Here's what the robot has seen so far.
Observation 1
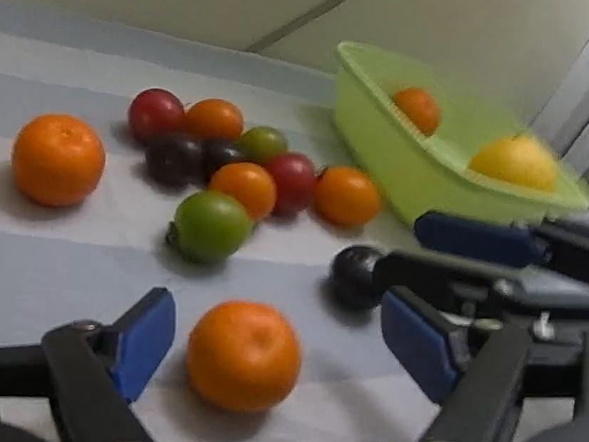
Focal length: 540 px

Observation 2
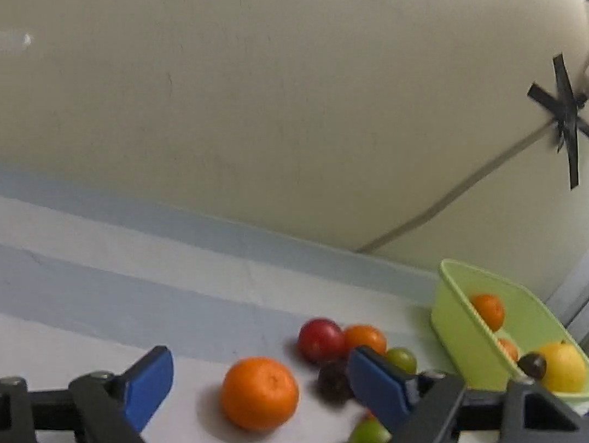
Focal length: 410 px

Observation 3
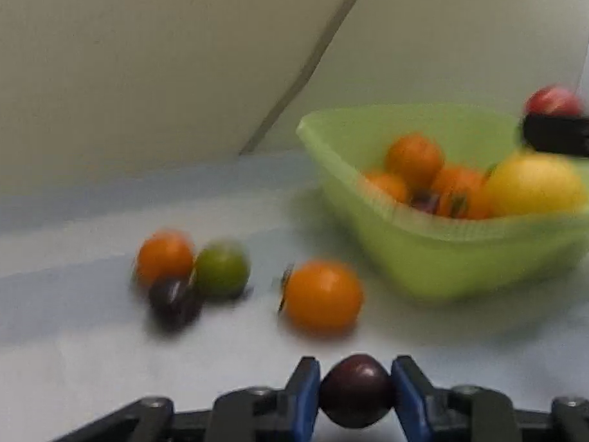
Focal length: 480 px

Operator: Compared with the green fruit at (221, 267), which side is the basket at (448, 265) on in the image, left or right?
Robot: right
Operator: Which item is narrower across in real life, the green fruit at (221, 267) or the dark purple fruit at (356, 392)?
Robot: dark purple fruit
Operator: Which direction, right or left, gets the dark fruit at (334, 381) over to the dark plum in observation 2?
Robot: right
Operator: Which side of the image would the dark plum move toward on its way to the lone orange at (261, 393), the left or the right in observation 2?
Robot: left
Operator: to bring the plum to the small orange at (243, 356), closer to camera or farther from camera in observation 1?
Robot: closer
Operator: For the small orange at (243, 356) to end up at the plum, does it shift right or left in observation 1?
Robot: right
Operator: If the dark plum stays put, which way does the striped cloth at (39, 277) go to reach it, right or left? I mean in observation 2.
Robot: right
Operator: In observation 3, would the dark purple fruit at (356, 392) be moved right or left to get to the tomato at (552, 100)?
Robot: right
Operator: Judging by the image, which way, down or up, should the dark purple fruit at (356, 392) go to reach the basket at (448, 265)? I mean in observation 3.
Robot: up
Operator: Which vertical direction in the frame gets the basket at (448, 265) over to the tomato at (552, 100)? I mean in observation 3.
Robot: up
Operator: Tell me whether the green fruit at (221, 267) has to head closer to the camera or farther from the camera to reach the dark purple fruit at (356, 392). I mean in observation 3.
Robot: closer
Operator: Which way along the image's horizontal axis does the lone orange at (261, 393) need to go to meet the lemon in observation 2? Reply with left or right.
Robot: right
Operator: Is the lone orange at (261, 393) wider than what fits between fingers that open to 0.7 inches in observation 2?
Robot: yes
